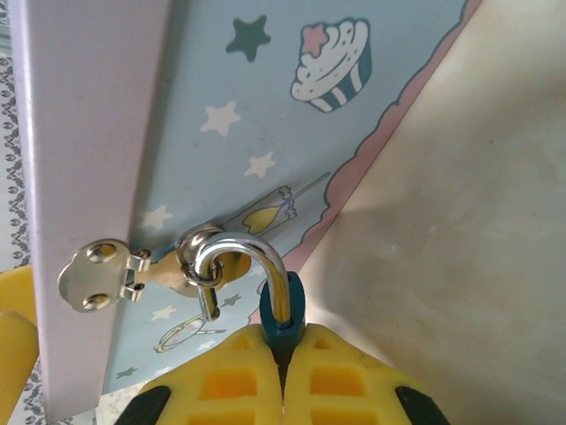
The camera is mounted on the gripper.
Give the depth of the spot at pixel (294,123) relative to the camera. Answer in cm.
7.1 cm

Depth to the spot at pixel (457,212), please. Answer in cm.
7.5 cm

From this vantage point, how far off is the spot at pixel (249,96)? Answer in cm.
6.2 cm

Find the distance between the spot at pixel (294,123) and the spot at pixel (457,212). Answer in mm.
40 mm

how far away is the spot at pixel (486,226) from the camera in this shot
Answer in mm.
70 mm

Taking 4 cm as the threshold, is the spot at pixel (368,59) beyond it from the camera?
Yes

